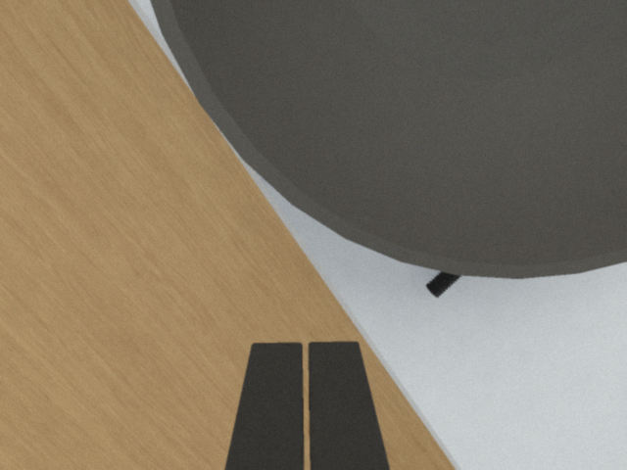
- the spot at pixel 581,133 z-depth: 5.1 inches
- the spot at pixel 334,174 → the spot at pixel 506,358 length: 3.7 inches
- lens-to-spot at pixel 506,358 distance: 6.9 inches
- 3D distance between the spot at pixel 554,266 and the spot at pixel 307,392: 45.6 inches
